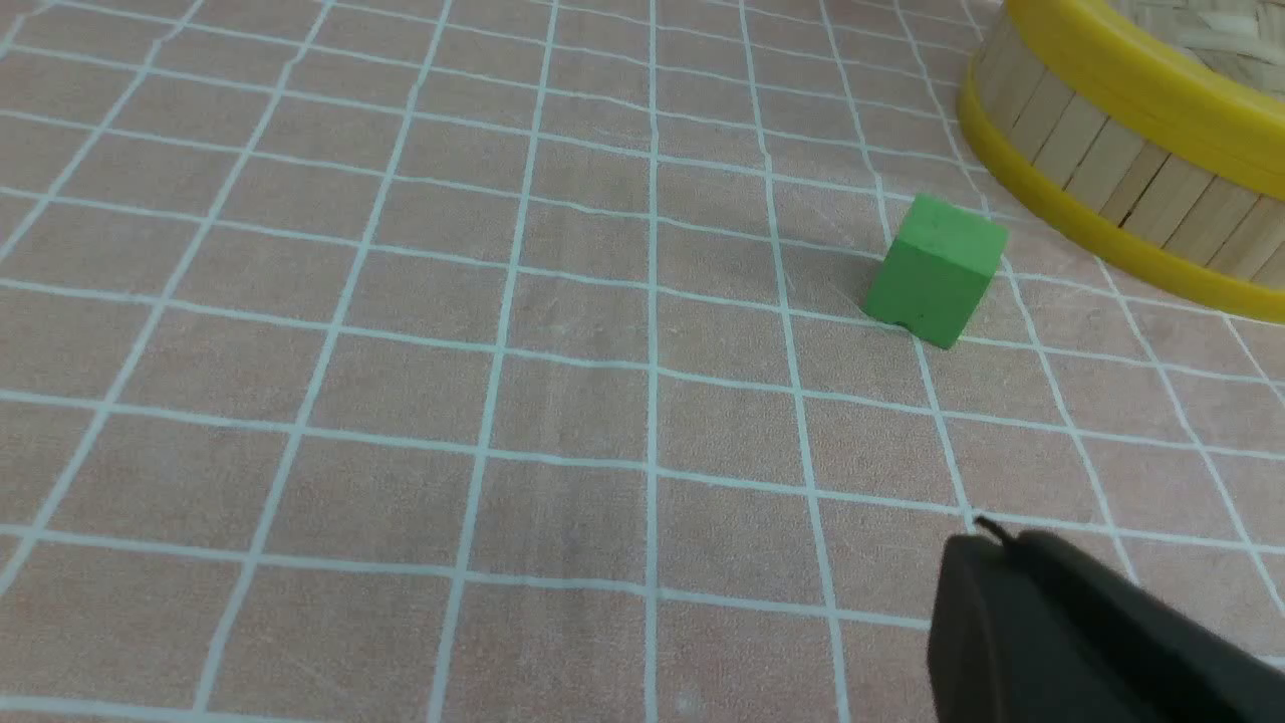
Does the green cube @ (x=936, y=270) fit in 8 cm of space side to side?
yes
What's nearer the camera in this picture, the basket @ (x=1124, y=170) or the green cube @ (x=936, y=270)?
the green cube
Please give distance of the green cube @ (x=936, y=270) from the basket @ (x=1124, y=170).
about 12.1 cm
